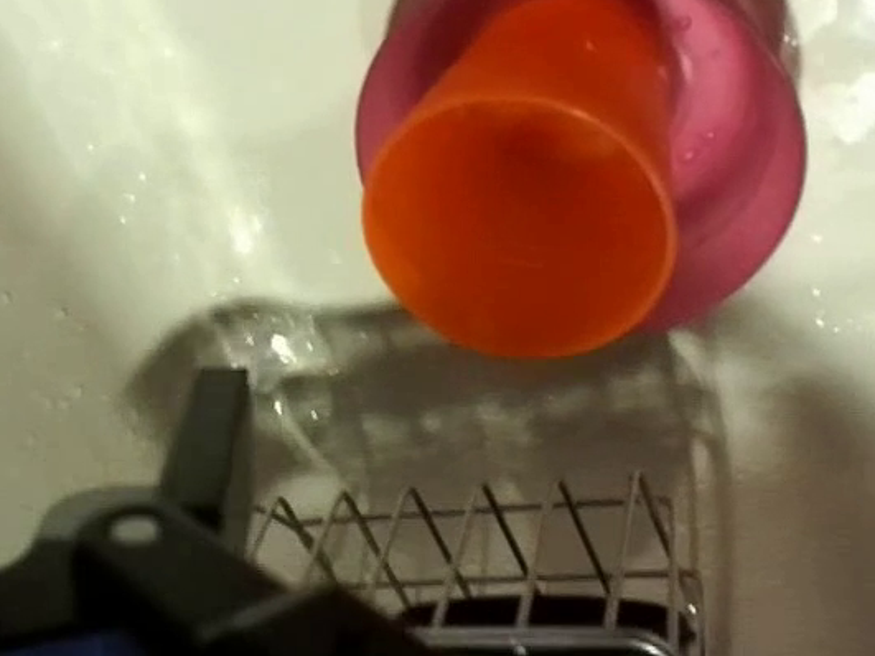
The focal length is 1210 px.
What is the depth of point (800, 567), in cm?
35.6
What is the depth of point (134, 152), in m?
0.41
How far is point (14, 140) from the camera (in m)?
0.40
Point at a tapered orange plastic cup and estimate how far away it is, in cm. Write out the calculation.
Position in the image: (523, 238)
Endpoints: (513, 0), (523, 356)
Apparent size = sqrt((523 - 513)**2 + (356 - 0)**2) = 356 px
Physical size ~ 9.1 cm
Depth = focal length * physical size / apparent size = 1210 * 9.1 / 356 = 30.9 cm
